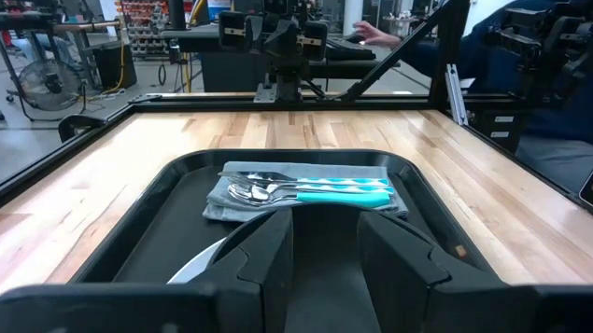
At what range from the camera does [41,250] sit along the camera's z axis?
30.6cm

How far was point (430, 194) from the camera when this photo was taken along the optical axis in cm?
35.4

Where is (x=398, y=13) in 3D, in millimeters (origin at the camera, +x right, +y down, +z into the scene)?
(1411, -2124, 4169)

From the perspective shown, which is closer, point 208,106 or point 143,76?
point 208,106

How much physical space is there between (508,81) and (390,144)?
518 mm

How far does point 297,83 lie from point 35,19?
3834mm

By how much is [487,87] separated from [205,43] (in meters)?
0.868

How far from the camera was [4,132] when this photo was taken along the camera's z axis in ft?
8.712

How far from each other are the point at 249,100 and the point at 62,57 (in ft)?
12.571

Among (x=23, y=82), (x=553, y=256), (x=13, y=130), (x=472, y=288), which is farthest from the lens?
(x=23, y=82)

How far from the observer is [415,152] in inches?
20.19

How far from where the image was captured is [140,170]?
458 mm

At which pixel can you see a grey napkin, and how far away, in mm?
(221,200), 361 mm

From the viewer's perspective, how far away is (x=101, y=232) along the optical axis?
13.04 inches

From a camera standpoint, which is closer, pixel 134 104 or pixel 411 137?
pixel 411 137

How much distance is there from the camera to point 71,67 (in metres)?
3.259

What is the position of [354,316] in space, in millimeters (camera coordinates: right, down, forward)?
(46, 120, 240)

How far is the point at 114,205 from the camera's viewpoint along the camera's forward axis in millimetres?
376
